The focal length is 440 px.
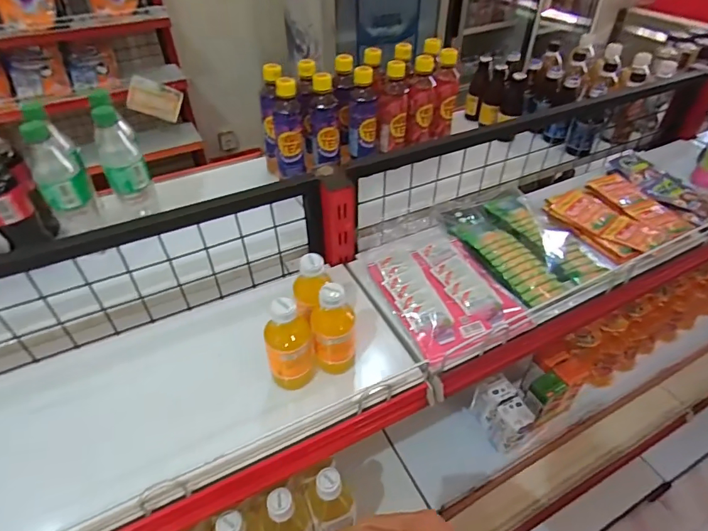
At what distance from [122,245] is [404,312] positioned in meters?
0.376

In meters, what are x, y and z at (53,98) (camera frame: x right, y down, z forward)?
(-1.188, -0.662, 1.737)

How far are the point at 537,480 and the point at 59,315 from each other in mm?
1054

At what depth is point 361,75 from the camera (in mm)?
762

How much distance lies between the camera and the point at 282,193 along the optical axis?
60.8 cm

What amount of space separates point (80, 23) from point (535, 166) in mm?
1788

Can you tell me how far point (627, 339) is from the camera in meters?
0.819

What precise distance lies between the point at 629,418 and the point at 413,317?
3.147ft

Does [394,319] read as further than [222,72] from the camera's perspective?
No

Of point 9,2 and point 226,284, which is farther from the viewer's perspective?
point 9,2

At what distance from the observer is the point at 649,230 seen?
704mm

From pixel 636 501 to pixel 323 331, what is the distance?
140.7cm

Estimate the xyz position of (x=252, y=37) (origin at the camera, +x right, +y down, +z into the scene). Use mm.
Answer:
(-531, -1187, 2285)

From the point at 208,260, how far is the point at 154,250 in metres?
0.073

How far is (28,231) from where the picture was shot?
0.647 m

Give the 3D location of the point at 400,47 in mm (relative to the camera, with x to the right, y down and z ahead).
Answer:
(92, -429, 864)

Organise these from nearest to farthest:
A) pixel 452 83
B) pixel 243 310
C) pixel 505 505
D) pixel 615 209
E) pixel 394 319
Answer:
pixel 394 319 → pixel 243 310 → pixel 615 209 → pixel 452 83 → pixel 505 505

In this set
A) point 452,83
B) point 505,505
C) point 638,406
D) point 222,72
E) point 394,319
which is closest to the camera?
point 394,319

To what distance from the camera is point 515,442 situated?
29.64 inches

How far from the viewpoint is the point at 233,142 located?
262.2 cm

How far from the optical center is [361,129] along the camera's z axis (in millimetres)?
801

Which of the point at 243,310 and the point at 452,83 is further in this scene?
the point at 452,83

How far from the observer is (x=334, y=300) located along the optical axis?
0.479 m
